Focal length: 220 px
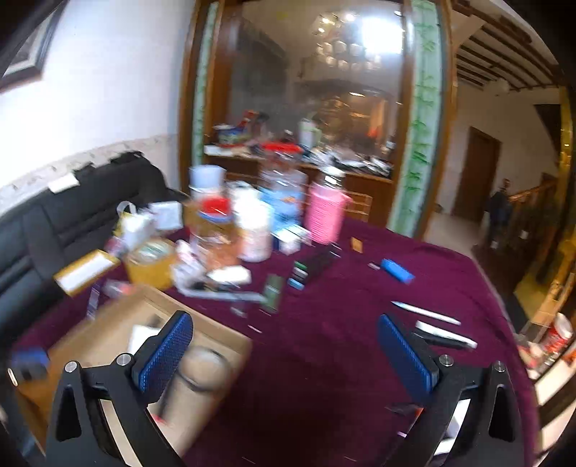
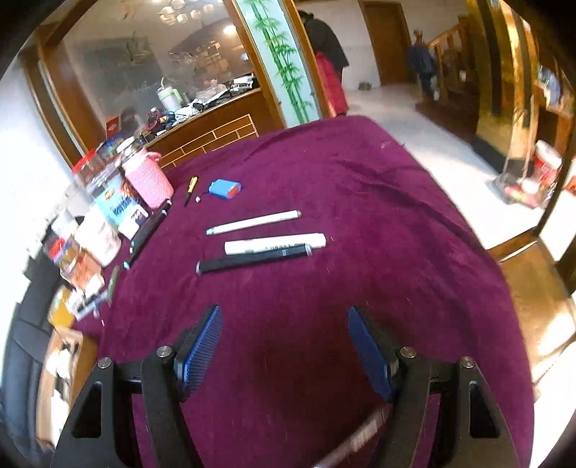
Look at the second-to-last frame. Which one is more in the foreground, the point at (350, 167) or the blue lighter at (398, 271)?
The blue lighter at (398, 271)

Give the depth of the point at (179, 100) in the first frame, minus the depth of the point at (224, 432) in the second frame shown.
108.8 cm

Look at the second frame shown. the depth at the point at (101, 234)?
36.5 cm

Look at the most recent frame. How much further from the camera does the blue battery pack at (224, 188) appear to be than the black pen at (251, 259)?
12.5 cm

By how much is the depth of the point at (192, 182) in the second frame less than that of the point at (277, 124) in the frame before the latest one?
81.2 cm

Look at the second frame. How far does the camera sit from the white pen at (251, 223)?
30.1 cm

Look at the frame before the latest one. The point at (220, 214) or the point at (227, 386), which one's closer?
The point at (227, 386)

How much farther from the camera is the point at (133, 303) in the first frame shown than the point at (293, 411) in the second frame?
13.8 cm

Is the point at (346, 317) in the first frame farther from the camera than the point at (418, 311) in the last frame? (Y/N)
Y

